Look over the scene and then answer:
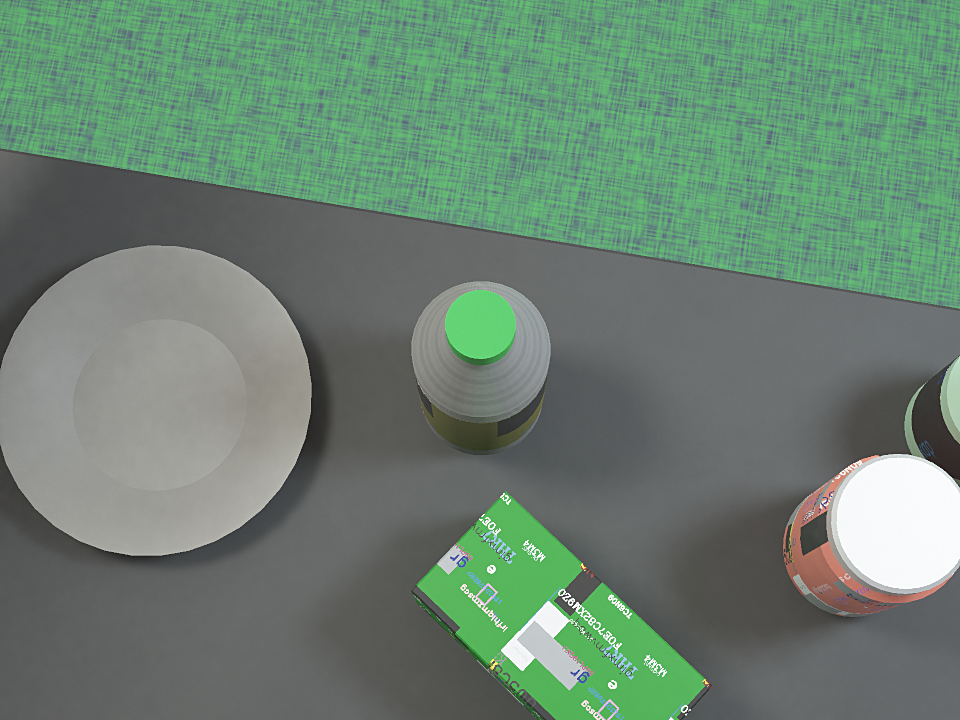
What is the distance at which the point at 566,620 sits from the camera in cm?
77.8

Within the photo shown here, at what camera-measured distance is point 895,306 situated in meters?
0.885

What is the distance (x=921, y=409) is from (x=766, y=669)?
149mm

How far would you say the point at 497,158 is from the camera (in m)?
1.696

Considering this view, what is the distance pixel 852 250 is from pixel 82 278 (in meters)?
0.985

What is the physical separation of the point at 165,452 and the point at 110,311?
0.257 ft

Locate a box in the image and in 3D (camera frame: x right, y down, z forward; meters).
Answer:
[553, 626], at (0.033, 0.121, 0.778)

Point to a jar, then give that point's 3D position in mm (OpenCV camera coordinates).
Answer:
[875,536], at (171, 76, 743)

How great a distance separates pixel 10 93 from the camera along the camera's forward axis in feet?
5.620

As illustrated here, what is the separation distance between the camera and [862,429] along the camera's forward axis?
0.871 meters

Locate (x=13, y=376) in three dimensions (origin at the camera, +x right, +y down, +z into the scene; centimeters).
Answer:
(-23.4, 0.8, 86.0)

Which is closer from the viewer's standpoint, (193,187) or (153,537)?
(153,537)

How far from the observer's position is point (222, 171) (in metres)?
1.695

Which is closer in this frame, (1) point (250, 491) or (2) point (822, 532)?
(2) point (822, 532)

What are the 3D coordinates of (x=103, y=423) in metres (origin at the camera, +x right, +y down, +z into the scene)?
(-0.191, 0.032, 0.869)

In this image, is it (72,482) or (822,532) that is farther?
(72,482)

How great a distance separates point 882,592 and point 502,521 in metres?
0.172

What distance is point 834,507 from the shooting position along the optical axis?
74.7cm

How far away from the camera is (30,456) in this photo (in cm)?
85.4
